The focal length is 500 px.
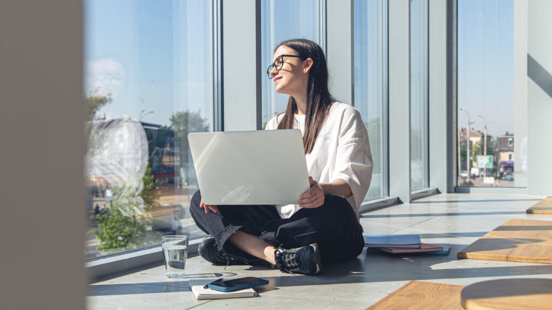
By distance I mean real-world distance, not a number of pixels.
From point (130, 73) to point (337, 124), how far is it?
89 cm

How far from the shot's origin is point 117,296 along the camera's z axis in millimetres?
1548

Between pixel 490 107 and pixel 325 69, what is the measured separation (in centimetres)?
460

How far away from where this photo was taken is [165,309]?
1.38 m

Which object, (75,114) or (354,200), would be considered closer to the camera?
(75,114)

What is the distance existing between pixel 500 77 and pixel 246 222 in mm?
5077

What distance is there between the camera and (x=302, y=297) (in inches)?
57.8

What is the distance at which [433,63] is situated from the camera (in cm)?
621

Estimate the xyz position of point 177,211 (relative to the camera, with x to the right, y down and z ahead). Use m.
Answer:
(-0.46, 0.27, 2.37)

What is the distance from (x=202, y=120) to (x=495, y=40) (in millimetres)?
4755

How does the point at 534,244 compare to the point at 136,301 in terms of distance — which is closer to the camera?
the point at 136,301

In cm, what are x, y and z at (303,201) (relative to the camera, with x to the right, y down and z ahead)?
(9, 15, 167)

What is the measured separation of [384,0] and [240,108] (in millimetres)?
3057

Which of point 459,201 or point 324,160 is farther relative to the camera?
point 459,201

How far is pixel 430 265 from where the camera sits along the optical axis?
190 cm

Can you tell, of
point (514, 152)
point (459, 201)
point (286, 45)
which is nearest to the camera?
point (286, 45)

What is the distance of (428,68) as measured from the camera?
625cm

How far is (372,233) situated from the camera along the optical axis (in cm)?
289

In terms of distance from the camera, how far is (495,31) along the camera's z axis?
238 inches

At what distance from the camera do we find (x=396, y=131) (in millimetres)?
5019

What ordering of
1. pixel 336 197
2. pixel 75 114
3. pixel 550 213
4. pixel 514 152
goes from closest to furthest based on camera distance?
pixel 75 114, pixel 336 197, pixel 550 213, pixel 514 152

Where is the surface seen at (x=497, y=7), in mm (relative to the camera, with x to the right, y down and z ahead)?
(2651, -1767, 6025)

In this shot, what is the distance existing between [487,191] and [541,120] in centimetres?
108
